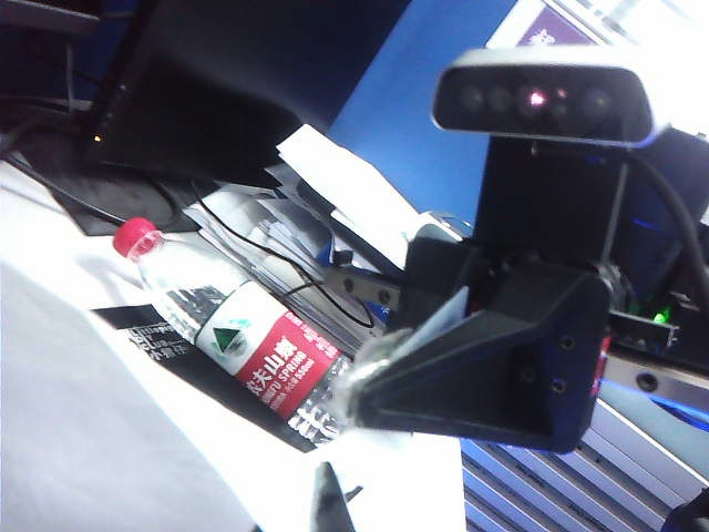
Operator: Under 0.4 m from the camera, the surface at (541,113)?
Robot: Yep.
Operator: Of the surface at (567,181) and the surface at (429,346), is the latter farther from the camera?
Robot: Nope.
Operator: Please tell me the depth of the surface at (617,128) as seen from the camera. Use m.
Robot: 0.151 m.
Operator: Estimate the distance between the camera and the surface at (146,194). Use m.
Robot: 0.509 m.
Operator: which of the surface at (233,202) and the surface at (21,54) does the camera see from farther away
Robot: The surface at (233,202).
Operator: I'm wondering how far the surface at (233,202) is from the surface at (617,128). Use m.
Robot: 0.513 m.
